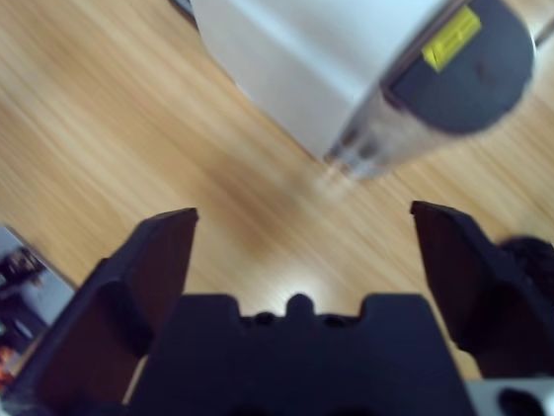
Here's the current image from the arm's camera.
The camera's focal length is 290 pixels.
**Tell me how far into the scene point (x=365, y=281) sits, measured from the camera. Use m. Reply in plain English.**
The camera is 0.321 m from point (x=365, y=281).

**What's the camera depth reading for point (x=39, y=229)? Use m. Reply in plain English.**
It's 0.312 m away.

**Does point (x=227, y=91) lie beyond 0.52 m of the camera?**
no

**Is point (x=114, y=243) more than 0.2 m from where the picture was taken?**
yes

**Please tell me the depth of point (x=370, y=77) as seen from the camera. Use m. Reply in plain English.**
0.170 m from the camera.

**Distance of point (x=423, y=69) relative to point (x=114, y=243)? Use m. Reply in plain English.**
roughly 0.314 m

